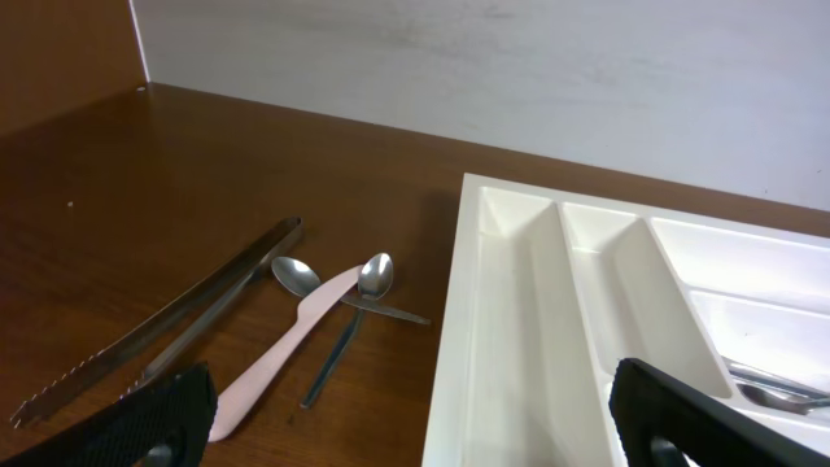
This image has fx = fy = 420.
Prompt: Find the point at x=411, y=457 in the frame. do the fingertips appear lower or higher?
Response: higher

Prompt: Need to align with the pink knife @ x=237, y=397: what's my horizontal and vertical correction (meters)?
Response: left: 0.106, then down: 0.125

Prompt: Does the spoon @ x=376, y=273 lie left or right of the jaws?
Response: left

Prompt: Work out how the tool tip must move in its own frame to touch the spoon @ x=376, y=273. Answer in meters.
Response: left: 0.031, then down: 0.100, then forward: 0.212

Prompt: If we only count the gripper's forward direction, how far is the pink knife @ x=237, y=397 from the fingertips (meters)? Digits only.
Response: 0.111

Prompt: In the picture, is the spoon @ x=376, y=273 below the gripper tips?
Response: no

